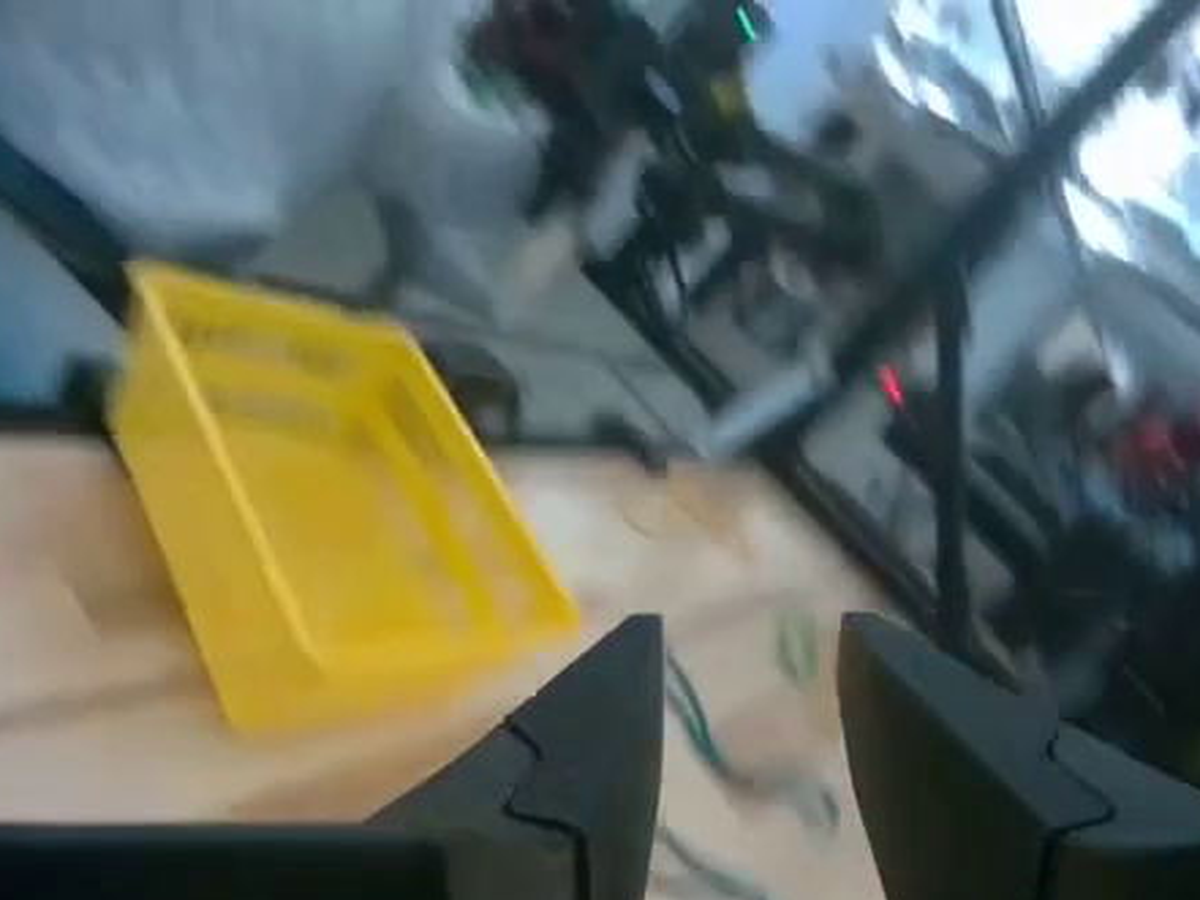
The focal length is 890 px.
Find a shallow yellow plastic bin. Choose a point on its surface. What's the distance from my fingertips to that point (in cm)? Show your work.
Where the fingertips would meet: pixel (755, 646), depth ~ 10.9 cm
Shallow yellow plastic bin: pixel (368, 585), depth ~ 32.9 cm
Forward = object depth - fingertip depth = 32.9 - 10.9 = 22.0 cm
Right of the fingertips ~ -12.2 cm
Down from the fingertips ~ 1.5 cm
Distance = sqrt(forward**2 + right**2 + down**2) = sqrt(22.0**2 + (-12.2)**2 + 1.5**2) = 25.2 cm
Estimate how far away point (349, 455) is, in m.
0.346
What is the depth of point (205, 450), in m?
0.245
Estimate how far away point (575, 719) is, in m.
0.076
